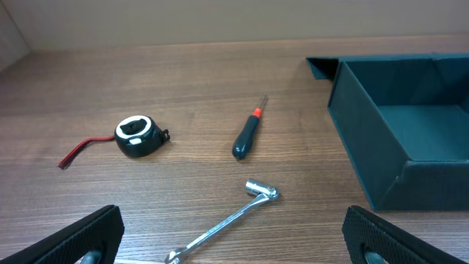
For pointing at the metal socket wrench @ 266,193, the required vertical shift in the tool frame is down.
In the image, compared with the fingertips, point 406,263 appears lower.
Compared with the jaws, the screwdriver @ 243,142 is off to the right.
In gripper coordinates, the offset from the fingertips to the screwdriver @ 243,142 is 1.1 cm to the right, 6.9 cm down and 19.0 cm forward.
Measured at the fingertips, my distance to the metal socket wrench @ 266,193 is 15.9 cm.
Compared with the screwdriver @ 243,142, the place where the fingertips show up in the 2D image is lower.
